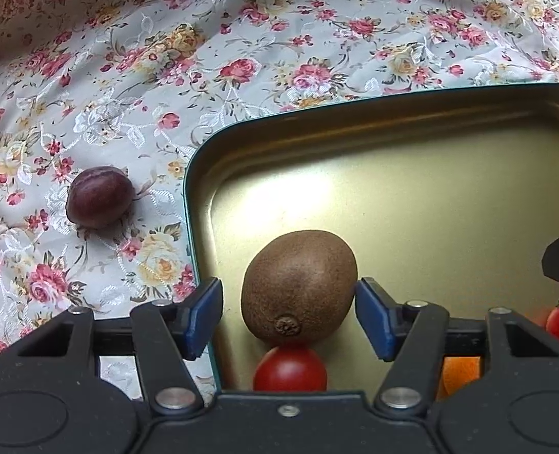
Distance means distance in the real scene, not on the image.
Say how far point (62, 106) is from point (27, 174). It's about 58 mm.
Please tell me the depth of point (445, 210) as seen from the camera. Maybe 213 mm.
What distance separates point (242, 233) from the camera? Approximately 206 mm.
Need the closer of point (27, 174) and point (280, 60) to the camera. Point (27, 174) is the nearer one.
What depth does the camera see point (503, 195) at? Around 216 mm.
